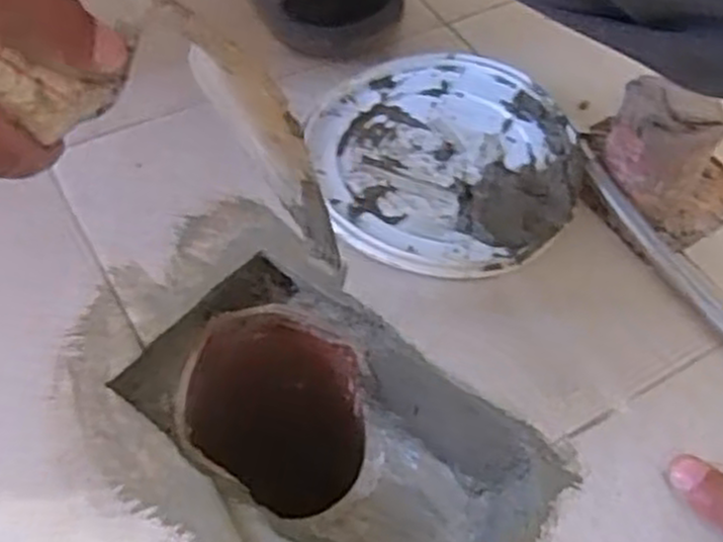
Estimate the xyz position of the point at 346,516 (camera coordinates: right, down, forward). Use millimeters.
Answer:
(-8, 135, 444)

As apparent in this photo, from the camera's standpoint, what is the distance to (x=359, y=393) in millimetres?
465

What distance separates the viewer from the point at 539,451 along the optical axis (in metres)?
0.395

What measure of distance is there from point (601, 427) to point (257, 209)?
0.727ft

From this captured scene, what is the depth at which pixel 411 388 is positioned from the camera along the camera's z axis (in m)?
0.436

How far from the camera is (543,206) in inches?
18.43

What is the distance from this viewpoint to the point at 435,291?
0.452 meters

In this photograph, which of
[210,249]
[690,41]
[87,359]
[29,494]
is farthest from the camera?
[210,249]

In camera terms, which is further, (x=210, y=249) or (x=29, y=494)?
(x=210, y=249)

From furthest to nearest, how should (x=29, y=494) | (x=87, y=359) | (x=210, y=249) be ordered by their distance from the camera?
(x=210, y=249) → (x=87, y=359) → (x=29, y=494)

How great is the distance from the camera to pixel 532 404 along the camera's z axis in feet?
1.335

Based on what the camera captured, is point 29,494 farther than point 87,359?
No

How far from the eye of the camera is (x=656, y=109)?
46.1 centimetres

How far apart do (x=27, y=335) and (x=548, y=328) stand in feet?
0.895

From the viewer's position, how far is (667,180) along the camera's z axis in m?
0.478

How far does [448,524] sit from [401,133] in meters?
0.238

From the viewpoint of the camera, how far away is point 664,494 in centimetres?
38.5

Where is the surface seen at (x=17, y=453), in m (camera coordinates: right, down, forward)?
(-0.158, 0.084, 0.368)

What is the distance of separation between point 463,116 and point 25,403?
1.016ft

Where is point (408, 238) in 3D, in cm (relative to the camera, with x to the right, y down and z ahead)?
(2.6, -1.9, 45.6)

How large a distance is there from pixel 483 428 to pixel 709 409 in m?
0.115

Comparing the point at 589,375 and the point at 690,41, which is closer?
the point at 690,41

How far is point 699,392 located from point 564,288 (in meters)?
0.088
